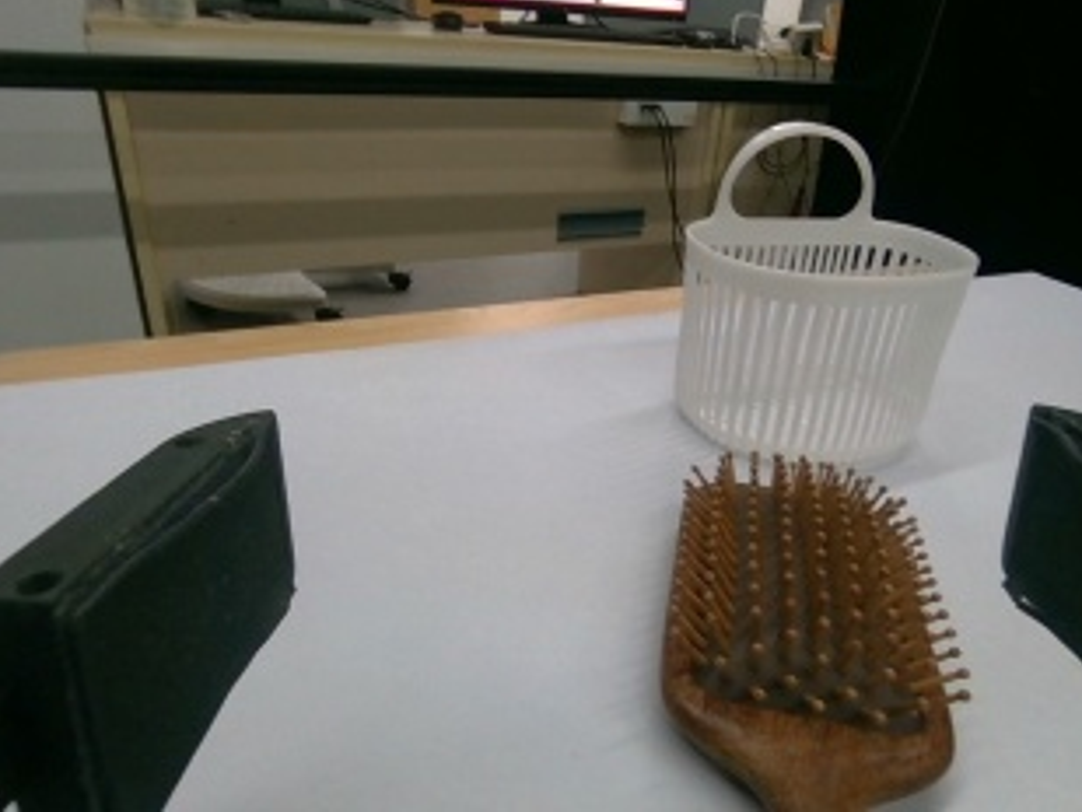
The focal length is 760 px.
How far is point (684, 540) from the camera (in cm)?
25.9
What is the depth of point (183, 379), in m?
0.388
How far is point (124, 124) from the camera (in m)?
1.194
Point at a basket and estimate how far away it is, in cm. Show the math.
Position in the image: (821, 316)
Endpoints: (684, 253), (944, 348)
Size in the image = √((944 - 684)² + (348 - 253)²) = 277 px
Physical size ≈ 12.3 cm
Distance from the camera = focal length · physical size / size in the image = 760 · 12.3 / 277 = 33.7 cm
